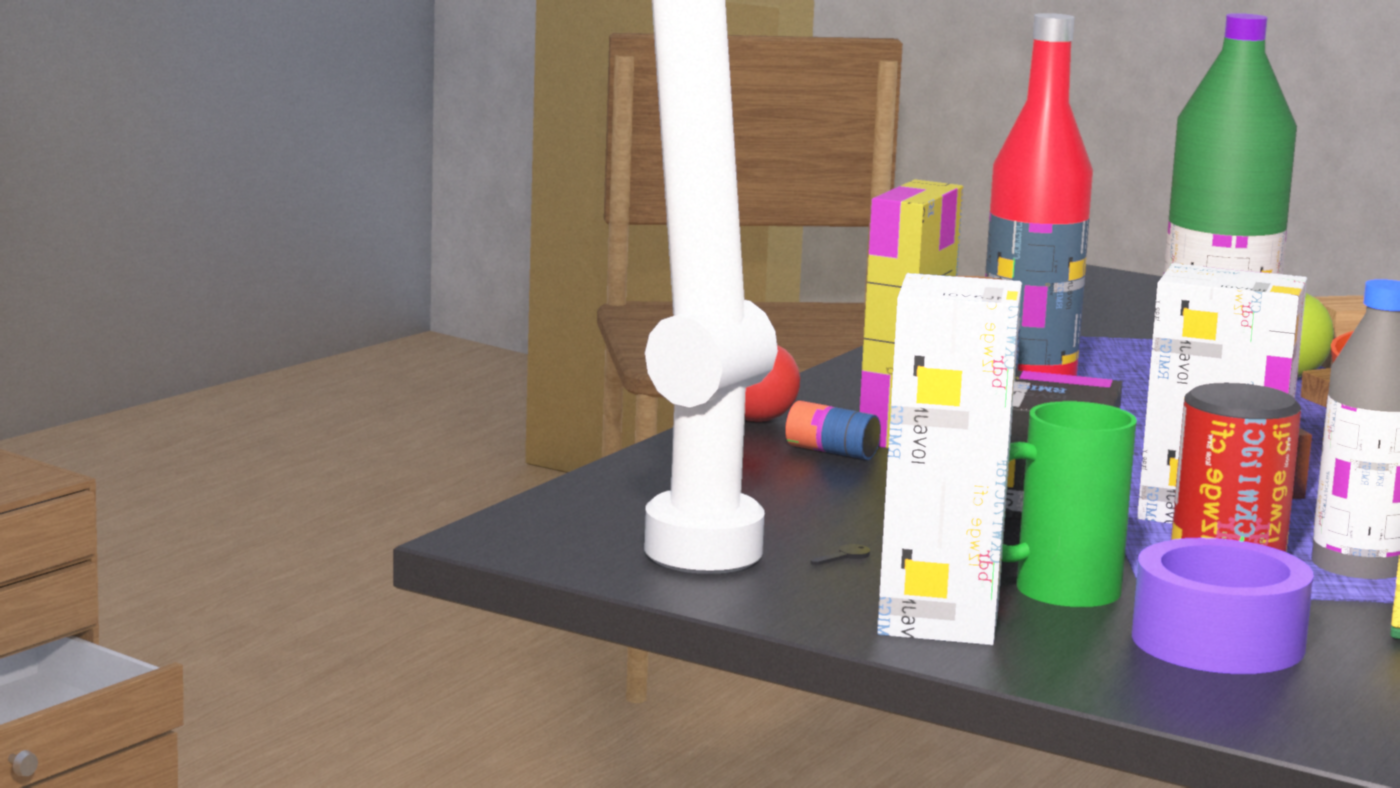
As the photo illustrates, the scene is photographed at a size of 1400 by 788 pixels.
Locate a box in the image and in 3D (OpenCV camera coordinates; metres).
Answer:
[948, 457], at (0.144, 0.037, 1.573)

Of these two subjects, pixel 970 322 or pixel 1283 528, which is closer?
pixel 970 322

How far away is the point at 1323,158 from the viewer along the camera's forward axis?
431.4 centimetres

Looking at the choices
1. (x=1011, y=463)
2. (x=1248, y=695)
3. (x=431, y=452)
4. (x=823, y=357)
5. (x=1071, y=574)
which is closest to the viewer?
(x=1248, y=695)

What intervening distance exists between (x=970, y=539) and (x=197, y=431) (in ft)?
11.160

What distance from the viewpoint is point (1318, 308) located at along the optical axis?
2.189m

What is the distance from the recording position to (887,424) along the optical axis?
1978 millimetres

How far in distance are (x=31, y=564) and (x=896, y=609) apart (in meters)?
1.683

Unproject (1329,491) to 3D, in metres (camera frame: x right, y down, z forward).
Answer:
(0.404, 0.063, 1.741)

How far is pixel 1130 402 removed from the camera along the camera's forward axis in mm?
2127

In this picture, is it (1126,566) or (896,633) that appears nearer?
(896,633)

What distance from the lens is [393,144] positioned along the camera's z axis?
17.640 ft

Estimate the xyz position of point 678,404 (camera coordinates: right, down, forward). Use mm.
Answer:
(-13, 7, 1698)

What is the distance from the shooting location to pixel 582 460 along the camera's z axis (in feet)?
15.227

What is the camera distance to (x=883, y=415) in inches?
77.87

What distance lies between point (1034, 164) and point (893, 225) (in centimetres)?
15.3

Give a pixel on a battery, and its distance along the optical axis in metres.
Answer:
(833,430), 1.946 metres

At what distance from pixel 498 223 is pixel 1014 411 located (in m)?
3.662

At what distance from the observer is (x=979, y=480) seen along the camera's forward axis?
5.164 ft
